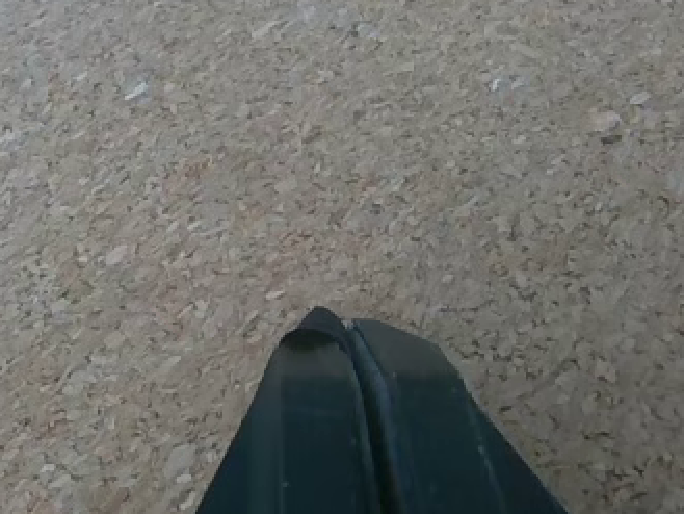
[request] For this image, is the camera closer to point (396, 13) or not, when compared with point (423, 325)?
Options: Yes | No
[reply] No
[request] How far away from the viewer does point (383, 504) sit?
Options: 0.069 m | 0.040 m | 0.023 m
[reply] 0.069 m
[request] Give me the range from the camera to point (238, 392).
Options: 0.033 m | 0.048 m | 0.071 m | 0.104 m
[reply] 0.104 m
[request] Hey, which is nearer the camera, point (215, 86) or point (111, 494)?
Options: point (111, 494) | point (215, 86)
[reply] point (111, 494)
[request] Point (423, 325) to point (238, 392), how far?
Options: 0.025 m | 0.048 m | 0.013 m | 0.090 m
[reply] 0.025 m
